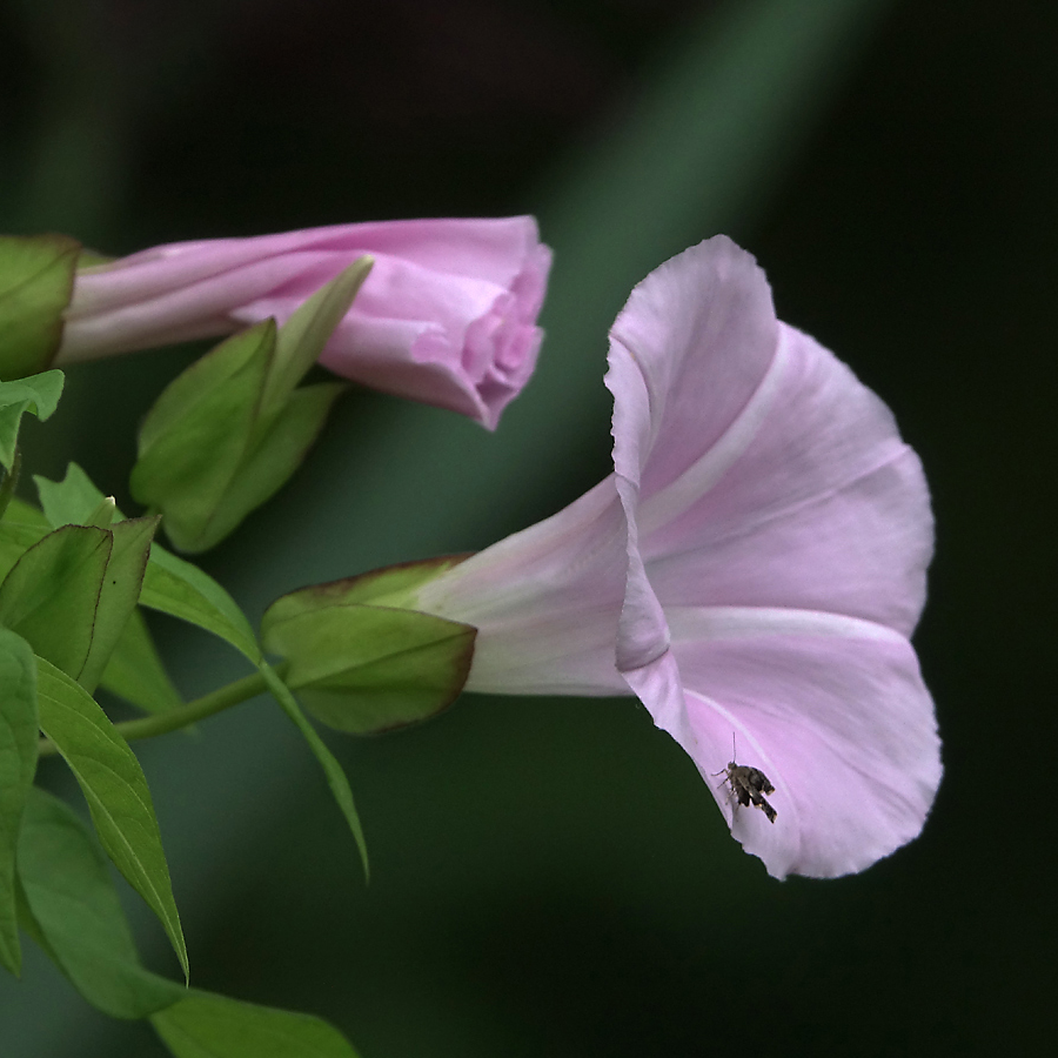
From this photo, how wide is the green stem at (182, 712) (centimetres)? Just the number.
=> 0.2
